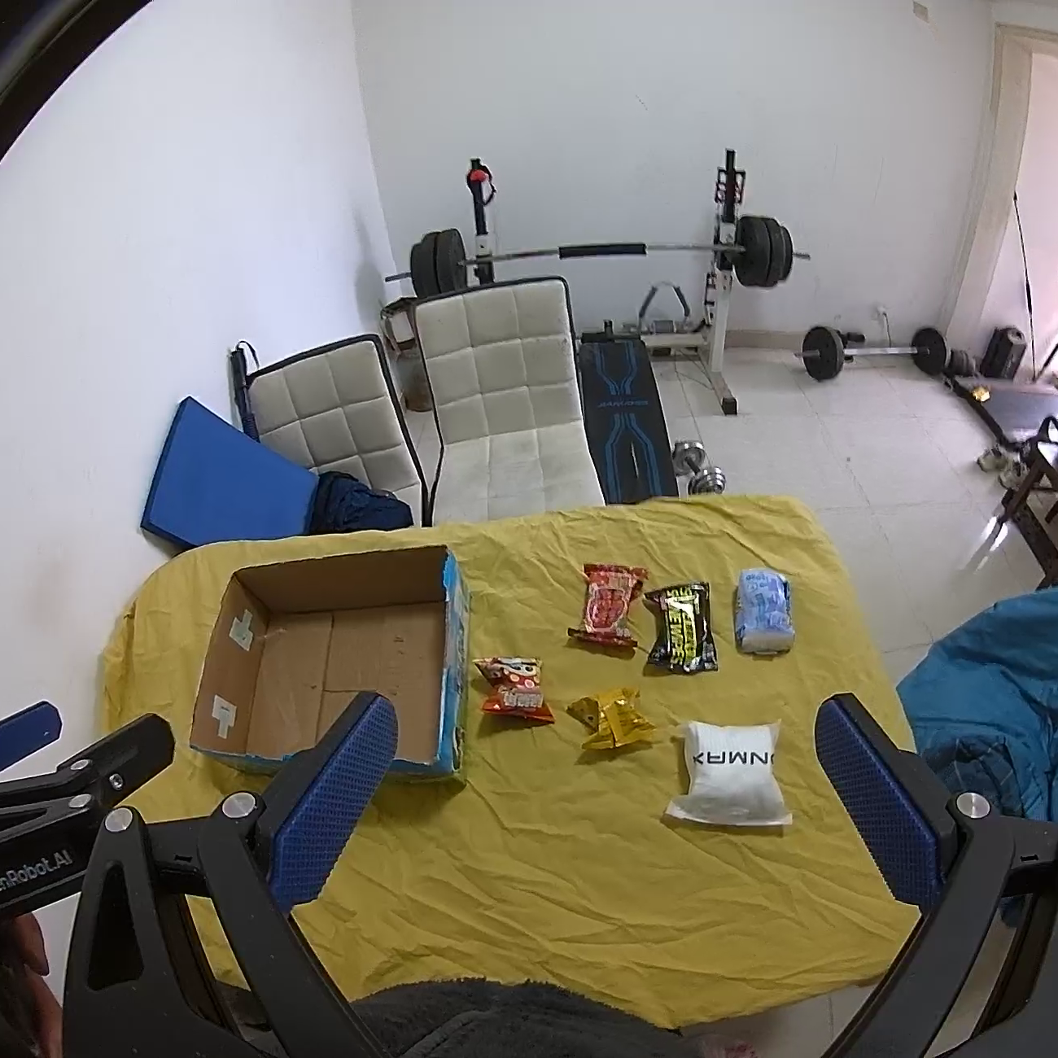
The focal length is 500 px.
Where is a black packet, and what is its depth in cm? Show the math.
Position in the image: (681, 627)
Edges: (656, 632), (711, 626)
Apparent size = sqrt((711 - 656)**2 + (632 - 626)**2) = 55 px
Physical size ~ 6.8 cm
Depth = focal length * physical size / apparent size = 500 * 6.8 / 55 = 61.8 cm
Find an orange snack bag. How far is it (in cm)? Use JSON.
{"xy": [517, 688], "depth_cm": 51.6}
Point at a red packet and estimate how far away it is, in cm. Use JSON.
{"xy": [608, 603], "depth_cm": 60.4}
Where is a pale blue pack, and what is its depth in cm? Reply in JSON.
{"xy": [765, 611], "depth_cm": 57.0}
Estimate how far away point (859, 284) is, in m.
2.064
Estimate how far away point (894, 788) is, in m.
0.077
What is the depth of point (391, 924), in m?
0.381
